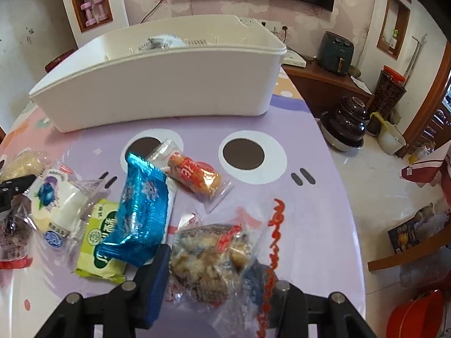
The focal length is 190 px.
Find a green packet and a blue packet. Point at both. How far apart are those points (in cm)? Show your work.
Green packet: at (92, 265), depth ~ 11.7 cm
Blue packet: at (136, 238), depth ~ 10.8 cm
Gap in the image plane ~ 4.8 cm
Depth gap = 11.7 - 10.8 = 0.9 cm
Distance = sqrt(gap in the image plane**2 + depth gap**2) = sqrt(4.8**2 + 0.9**2) = 4.9 cm
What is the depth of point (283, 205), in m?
0.152
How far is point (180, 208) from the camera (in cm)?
15.6
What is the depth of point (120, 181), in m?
0.173
